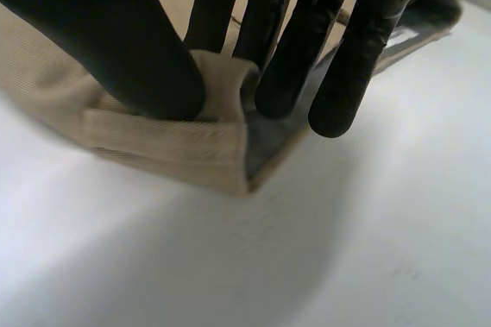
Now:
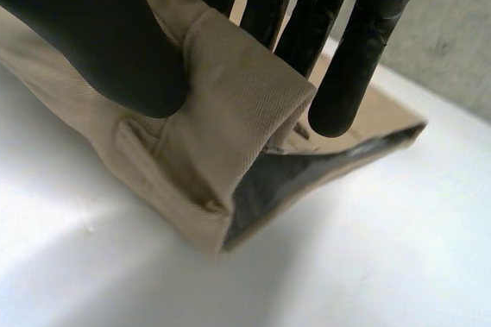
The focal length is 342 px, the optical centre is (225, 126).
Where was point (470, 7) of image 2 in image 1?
out of view
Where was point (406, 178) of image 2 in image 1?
[423, 81]
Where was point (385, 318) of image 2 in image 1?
[353, 211]
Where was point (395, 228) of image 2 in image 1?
[394, 126]
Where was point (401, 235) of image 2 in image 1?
[400, 134]
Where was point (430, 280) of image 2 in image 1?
[427, 179]
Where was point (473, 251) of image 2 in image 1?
out of view
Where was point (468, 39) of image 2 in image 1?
out of view
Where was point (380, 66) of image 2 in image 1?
out of view
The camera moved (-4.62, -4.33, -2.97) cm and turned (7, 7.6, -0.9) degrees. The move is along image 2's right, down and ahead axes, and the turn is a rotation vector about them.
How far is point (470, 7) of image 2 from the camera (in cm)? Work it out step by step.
Same point in image 1: out of view, so can't triangulate
Depth by eye ≈ 53.8 cm
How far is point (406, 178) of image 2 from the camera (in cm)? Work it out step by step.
Same point in image 1: (423, 81)
Lens distortion: small
With the camera's turn undone = (423, 81) rotated by (-7, -7.6, 0.9) degrees = (365, 127)
Disparity in y = 127 − 178 = -51 px
Pixels from centre = 127 − 126 = 1 px
Depth = (focal length × move down − pixels from centre × move ahead) ÷ disparity = (342 × (-4.33) − 1 × (-2.97)) ÷ (-51) = (-1480.86 − (-2.97)) ÷ (-51) = -1477.89 ÷ (-51) = 29.0 cm
